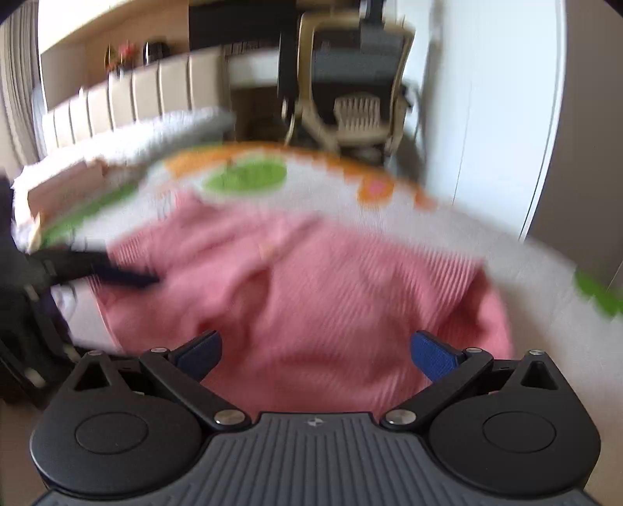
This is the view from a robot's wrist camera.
Seen from the camera, the spot at pixel column 347, row 387 lies at a depth of 0.144 m.
Comparing the spot at pixel column 309, row 186 with the spot at pixel column 175, row 69, the nearer to the camera is the spot at pixel column 309, row 186.
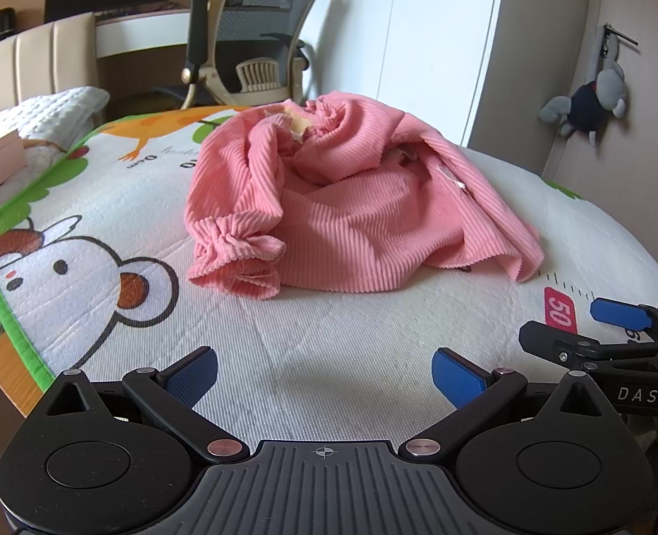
Seen from the camera, the spot at pixel column 439, row 317 lies at a depth of 0.215 m.
Comparing the spot at pixel column 309, row 359 with the spot at pixel column 351, row 519, the nearer to the camera is the spot at pixel column 351, row 519.
